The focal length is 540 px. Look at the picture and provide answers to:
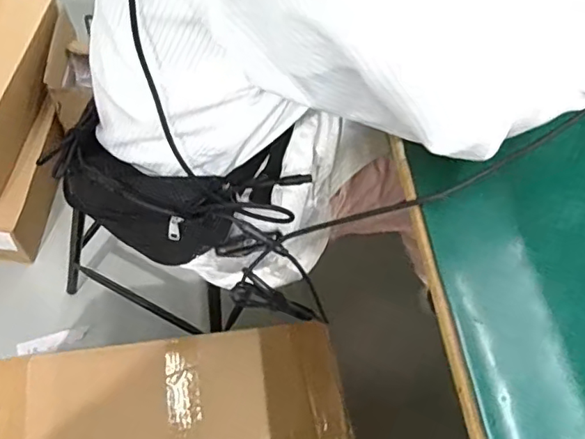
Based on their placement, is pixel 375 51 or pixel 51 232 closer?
pixel 375 51

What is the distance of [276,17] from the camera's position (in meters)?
0.370

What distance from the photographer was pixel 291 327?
819 mm

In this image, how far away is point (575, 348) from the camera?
42.8 cm

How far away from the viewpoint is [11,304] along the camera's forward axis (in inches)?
41.28

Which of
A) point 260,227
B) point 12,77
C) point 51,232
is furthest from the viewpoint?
point 51,232

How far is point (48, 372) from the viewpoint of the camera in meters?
0.711

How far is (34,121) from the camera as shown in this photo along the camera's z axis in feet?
3.570

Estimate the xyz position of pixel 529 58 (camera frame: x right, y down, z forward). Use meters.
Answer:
(0.161, -0.111, 0.401)

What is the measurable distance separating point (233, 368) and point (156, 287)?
425mm

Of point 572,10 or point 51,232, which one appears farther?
point 51,232

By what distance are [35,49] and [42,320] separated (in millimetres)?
552

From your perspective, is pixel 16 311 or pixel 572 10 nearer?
pixel 572 10

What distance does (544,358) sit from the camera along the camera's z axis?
1.381 feet

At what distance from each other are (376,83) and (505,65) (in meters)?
0.091

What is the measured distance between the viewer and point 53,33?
1.089 metres

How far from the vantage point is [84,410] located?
0.705 meters

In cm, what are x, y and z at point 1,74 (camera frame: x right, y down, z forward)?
(-54.6, -27.3, 96.6)

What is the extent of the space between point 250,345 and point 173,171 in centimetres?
34.6

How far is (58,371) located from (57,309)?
1.267 feet

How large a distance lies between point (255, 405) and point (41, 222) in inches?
25.28

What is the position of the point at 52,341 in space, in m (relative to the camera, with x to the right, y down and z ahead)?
(-0.481, 0.245, 1.031)

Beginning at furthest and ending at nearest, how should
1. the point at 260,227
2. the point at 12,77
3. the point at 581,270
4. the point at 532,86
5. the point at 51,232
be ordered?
the point at 51,232
the point at 12,77
the point at 260,227
the point at 581,270
the point at 532,86
